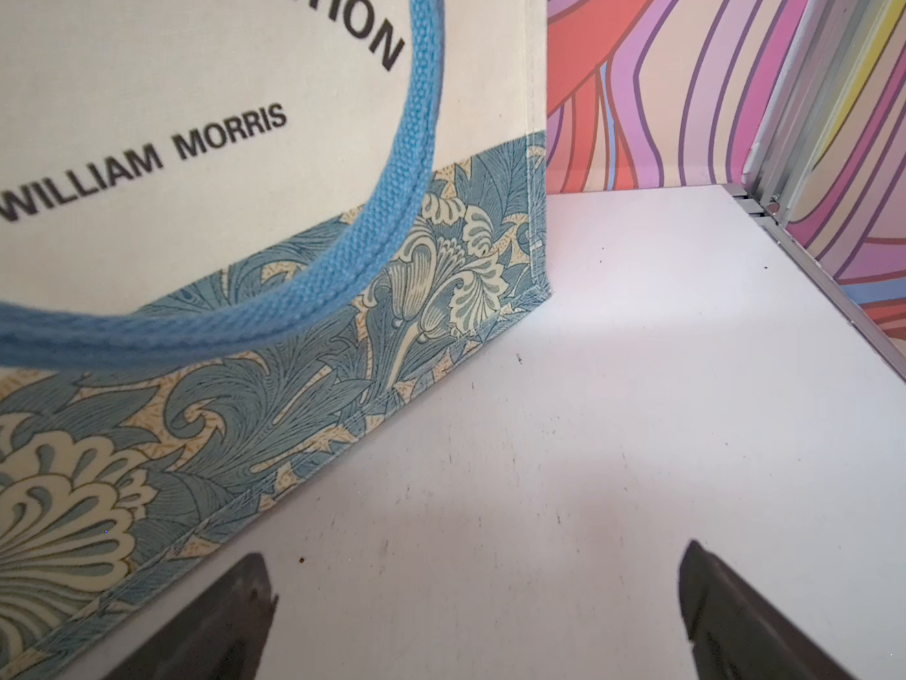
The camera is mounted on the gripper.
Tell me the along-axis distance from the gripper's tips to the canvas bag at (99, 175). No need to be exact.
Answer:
Measured along the approach axis, the fingertips are short of the canvas bag at (99, 175) by 5cm.
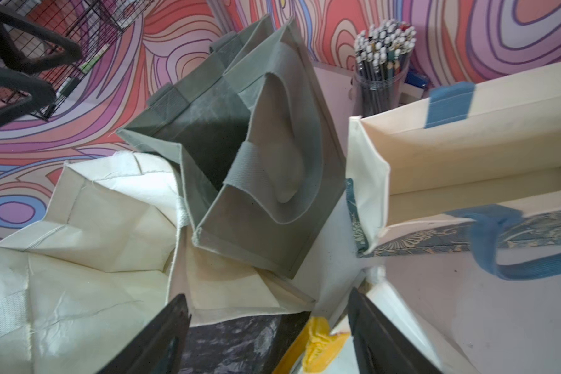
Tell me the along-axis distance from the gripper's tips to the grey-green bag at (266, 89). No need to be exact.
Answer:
Measured along the approach axis, the fingertips are short of the grey-green bag at (266, 89) by 17cm.
